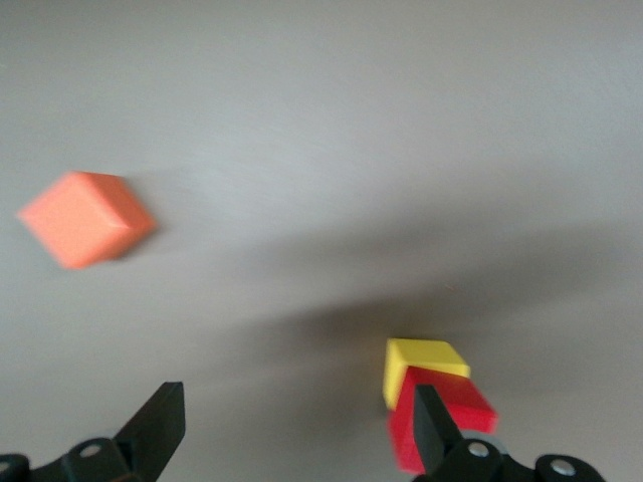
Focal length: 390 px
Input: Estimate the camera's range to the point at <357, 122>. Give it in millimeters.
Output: around 307 millimeters
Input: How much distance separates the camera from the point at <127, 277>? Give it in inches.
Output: around 12.5 inches
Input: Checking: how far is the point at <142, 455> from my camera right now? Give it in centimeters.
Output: around 11.6 centimeters
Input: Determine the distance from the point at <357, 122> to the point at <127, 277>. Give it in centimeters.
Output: around 22.5 centimeters
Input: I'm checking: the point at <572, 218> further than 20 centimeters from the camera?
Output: yes
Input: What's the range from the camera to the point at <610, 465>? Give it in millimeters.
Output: around 347 millimeters
